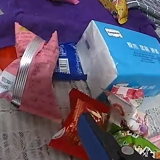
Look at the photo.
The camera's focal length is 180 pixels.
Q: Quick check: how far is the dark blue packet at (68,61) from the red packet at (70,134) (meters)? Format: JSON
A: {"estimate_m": 0.094}
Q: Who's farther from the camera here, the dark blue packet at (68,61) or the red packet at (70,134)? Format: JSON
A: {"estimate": "dark blue packet"}
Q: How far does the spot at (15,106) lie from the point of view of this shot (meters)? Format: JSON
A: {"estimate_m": 0.157}
